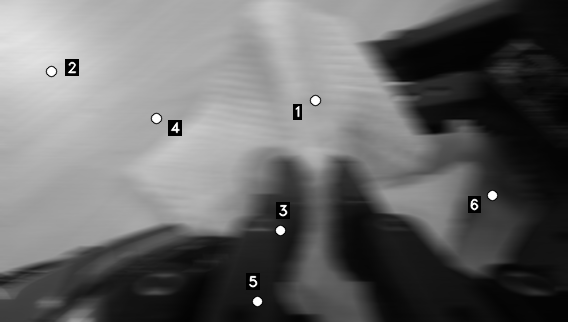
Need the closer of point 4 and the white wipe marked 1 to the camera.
The nearer one is the white wipe marked 1.
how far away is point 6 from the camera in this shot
Roughly 16.2 cm.
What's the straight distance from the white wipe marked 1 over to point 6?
roughly 12.8 cm
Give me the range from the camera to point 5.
It's roughly 5.0 cm from the lens.
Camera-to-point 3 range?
The depth is 6.6 cm.
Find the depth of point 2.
Roughly 16.1 cm.
